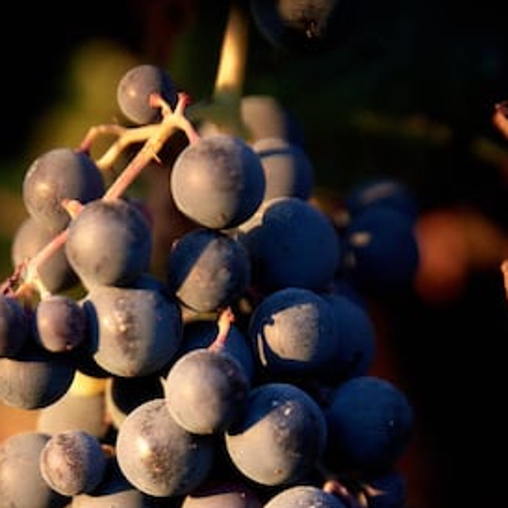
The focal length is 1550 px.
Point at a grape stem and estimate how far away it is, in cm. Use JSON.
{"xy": [117, 184], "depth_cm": 21.1}
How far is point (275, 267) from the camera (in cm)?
22.2
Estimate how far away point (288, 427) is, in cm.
20.9
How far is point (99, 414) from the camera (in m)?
0.228
